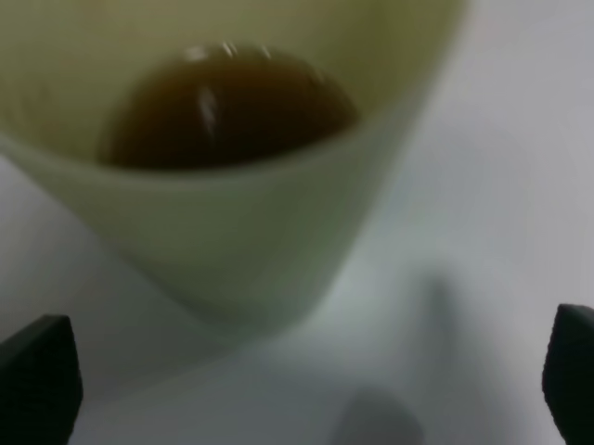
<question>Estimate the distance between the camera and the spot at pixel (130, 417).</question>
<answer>Maybe 129 mm.</answer>
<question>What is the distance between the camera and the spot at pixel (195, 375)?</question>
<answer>Depth: 134 mm.</answer>
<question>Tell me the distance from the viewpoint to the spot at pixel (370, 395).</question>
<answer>131 mm.</answer>
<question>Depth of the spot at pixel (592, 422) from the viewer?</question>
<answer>It's roughly 106 mm from the lens.</answer>
